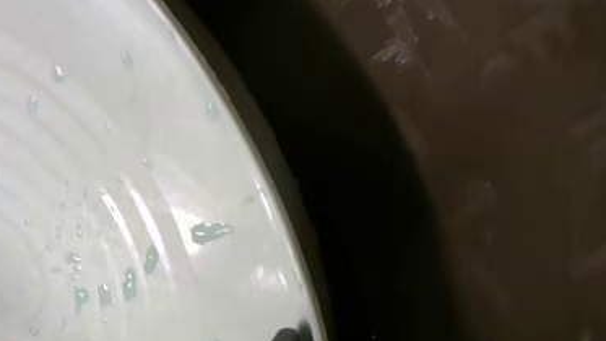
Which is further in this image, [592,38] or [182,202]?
[182,202]

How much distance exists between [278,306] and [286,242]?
1.5 cm

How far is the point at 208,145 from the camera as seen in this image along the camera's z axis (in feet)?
0.291

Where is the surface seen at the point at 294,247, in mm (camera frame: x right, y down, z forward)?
(-1, 12, 83)

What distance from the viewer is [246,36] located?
85 millimetres

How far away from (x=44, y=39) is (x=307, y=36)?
0.163ft

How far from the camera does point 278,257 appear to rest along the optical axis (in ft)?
0.297

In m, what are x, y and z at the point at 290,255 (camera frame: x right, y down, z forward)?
(-0.002, 0.014, 0.087)

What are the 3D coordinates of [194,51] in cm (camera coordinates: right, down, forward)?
(-1.7, -1.9, 8.3)

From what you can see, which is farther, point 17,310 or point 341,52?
point 17,310

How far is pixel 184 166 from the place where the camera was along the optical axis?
92 millimetres

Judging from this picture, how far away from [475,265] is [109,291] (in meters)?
0.074

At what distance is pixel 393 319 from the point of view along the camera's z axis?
0.301 ft

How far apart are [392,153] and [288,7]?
28mm

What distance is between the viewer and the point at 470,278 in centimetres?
8.4

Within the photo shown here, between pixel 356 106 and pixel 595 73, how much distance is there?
0.033 meters

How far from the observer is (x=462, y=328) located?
0.286ft

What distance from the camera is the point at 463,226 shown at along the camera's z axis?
0.266ft

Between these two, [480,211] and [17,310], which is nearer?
[480,211]

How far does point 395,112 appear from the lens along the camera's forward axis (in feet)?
0.261

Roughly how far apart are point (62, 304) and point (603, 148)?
11.1 centimetres

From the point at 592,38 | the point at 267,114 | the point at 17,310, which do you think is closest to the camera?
the point at 592,38

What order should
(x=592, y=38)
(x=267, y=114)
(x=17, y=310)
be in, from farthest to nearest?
(x=17, y=310) → (x=267, y=114) → (x=592, y=38)
